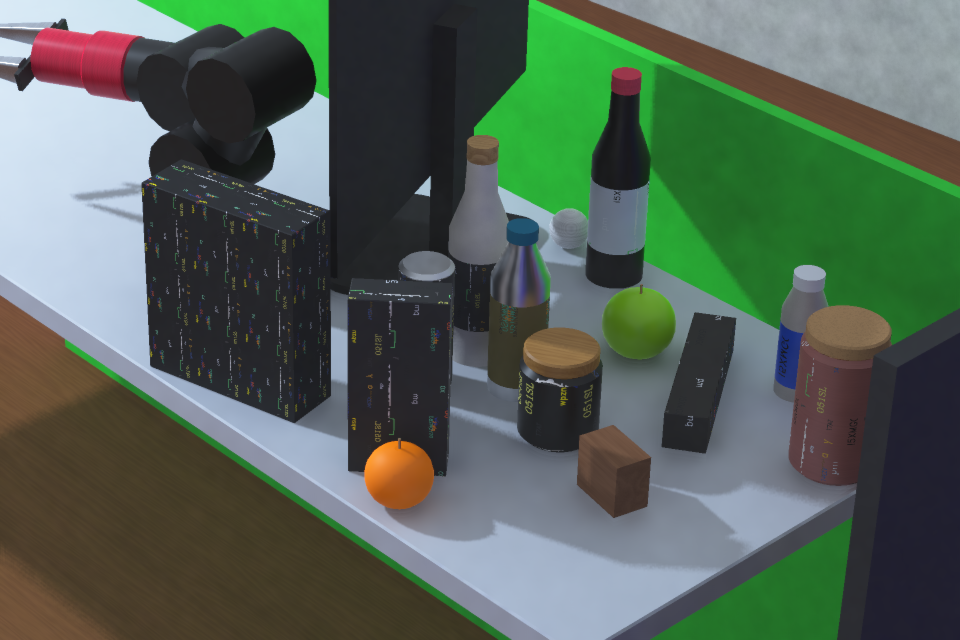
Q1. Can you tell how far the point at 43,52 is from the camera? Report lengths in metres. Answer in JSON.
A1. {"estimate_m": 2.57}

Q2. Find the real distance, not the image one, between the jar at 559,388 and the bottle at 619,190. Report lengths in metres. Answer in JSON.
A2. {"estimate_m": 0.32}

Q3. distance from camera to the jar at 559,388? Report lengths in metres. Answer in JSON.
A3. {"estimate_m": 2.24}

